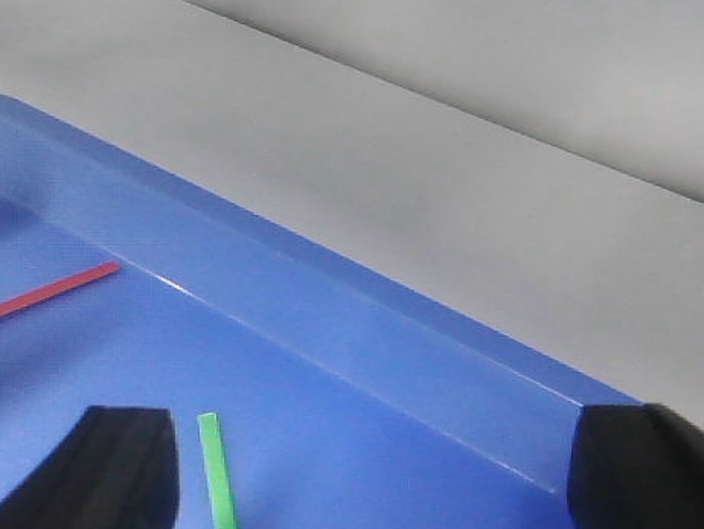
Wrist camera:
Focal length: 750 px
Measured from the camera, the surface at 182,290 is 0.28 m away.
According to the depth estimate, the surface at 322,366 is 0.26 m from the camera.
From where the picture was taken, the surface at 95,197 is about 0.29 m away.
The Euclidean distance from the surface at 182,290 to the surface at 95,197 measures 0.05 m.
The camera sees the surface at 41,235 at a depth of 0.30 m.
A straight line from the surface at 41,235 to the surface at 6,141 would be 0.04 m long.
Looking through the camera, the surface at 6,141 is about 0.30 m away.
